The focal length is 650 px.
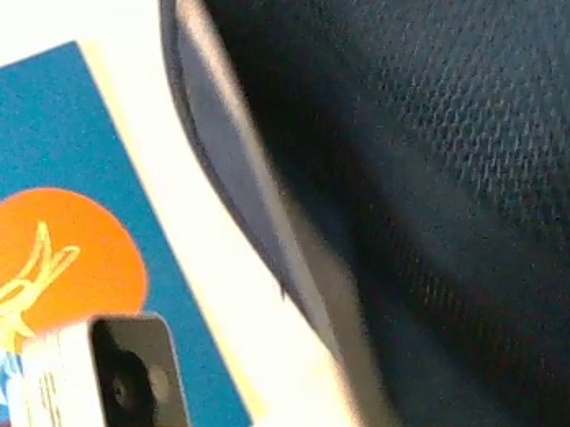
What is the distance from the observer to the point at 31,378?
165 millimetres

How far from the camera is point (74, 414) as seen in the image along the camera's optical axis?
15.9 cm

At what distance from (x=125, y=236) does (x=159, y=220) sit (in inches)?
1.38

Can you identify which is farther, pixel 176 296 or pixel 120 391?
pixel 176 296

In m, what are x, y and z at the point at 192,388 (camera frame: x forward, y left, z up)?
(0.627, 0.090, -0.172)

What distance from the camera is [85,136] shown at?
58.4 centimetres

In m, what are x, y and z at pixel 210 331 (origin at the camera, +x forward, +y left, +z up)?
(0.628, 0.073, -0.115)

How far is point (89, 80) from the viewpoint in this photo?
58.3cm

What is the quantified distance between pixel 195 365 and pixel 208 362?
0.043 ft

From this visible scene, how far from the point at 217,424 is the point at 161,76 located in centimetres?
34.3

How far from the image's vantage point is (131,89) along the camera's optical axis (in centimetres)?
59.5

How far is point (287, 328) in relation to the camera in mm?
652

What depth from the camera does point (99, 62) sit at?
58.5 centimetres

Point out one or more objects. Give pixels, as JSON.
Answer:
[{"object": "bag", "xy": [560, 84]}]

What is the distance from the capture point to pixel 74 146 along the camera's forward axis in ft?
1.909

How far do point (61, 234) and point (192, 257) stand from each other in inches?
4.77
